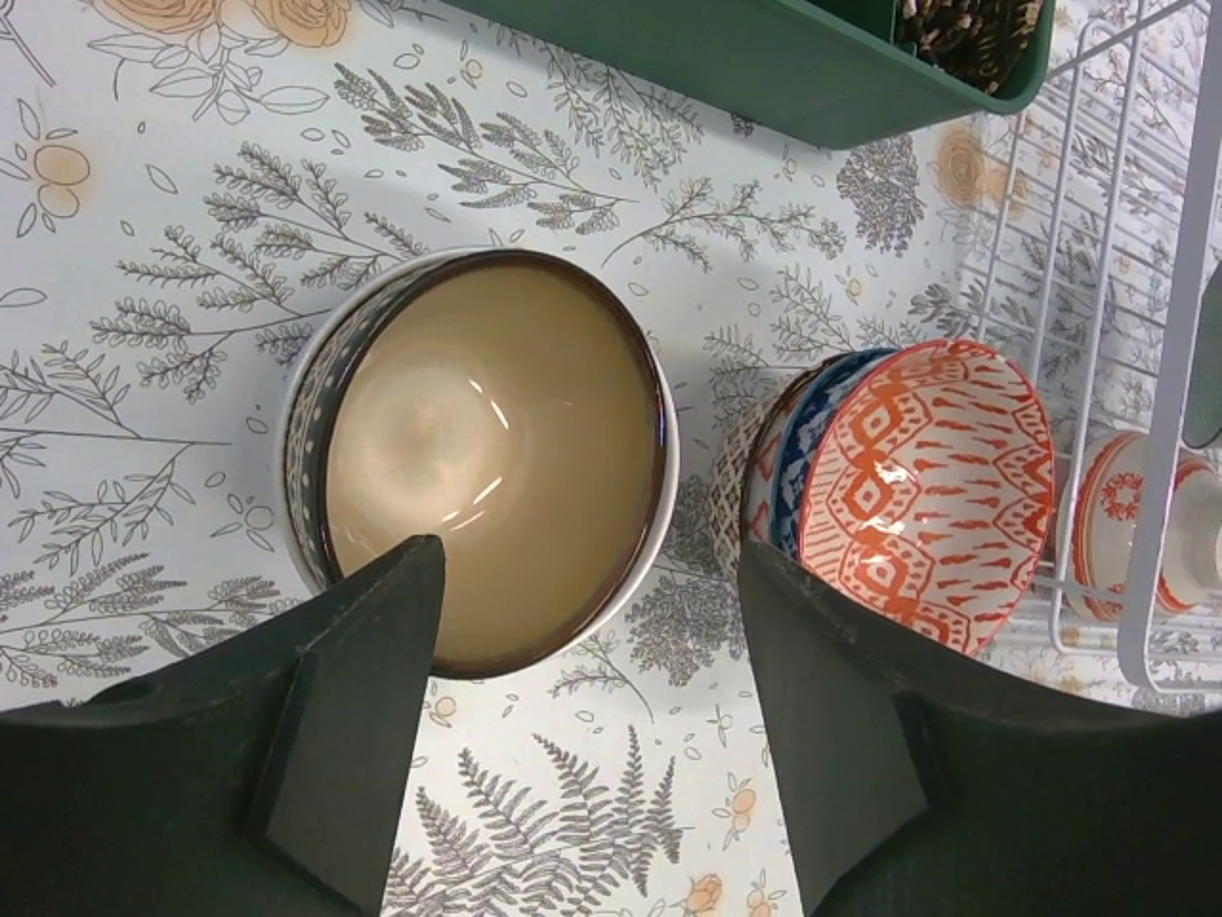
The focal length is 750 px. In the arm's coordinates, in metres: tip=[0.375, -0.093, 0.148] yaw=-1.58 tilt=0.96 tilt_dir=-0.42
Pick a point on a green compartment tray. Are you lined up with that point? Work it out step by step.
Green compartment tray: at (783, 65)
Spot straight below the gripper: (434, 515)
Gap right in the image ~ 0.112 m
Gap up in the image ~ 0.155 m
Image right, in the arm's axes = (cos(yaw), sin(yaw)) = (cos(-1.58), sin(-1.58)) = (-0.009, -1.000)
Image up, in the arm's axes = (-sin(yaw), cos(yaw)) = (1.000, -0.009)
Move = gap right * image right + gap up * image up = 0.112 * (-0.009, -1.000) + 0.155 * (1.000, -0.009) = (0.154, -0.113) m
New position = tip + move = (0.375, -0.093) + (0.154, -0.113) = (0.529, -0.206) m
Length of the move = sqrt(0.154**2 + (-0.113)**2) = 0.191 m
Lined up (within 0.02 m)? 0.191 >= 0.02, so no
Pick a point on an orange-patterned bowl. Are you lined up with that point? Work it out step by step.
Orange-patterned bowl: at (927, 501)
Spot straight below the gripper: (434, 515)
Gap right in the image ~ 0.190 m
Gap up in the image ~ 0.002 m
Image right, in the arm's axes = (cos(yaw), sin(yaw)) = (cos(-1.58), sin(-1.58)) = (-0.009, -1.000)
Image up, in the arm's axes = (-sin(yaw), cos(yaw)) = (1.000, -0.009)
Move = gap right * image right + gap up * image up = 0.190 * (-0.009, -1.000) + 0.002 * (1.000, -0.009) = (0.000, -0.190) m
New position = tip + move = (0.375, -0.093) + (0.000, -0.190) = (0.375, -0.283) m
Length of the move = sqrt(0.000**2 + (-0.190)**2) = 0.190 m
Lined up (within 0.02 m)? 0.190 >= 0.02, so no
